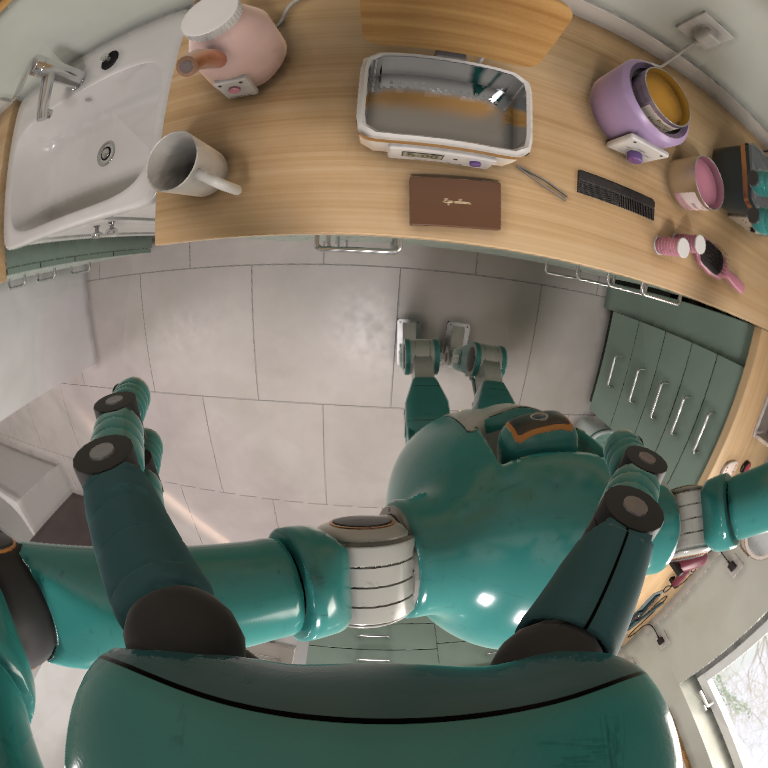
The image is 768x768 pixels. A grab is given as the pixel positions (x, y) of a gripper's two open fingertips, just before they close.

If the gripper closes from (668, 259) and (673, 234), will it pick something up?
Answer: Yes

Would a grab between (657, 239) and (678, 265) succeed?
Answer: Yes

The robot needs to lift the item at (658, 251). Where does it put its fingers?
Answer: [[670, 231], [671, 261]]

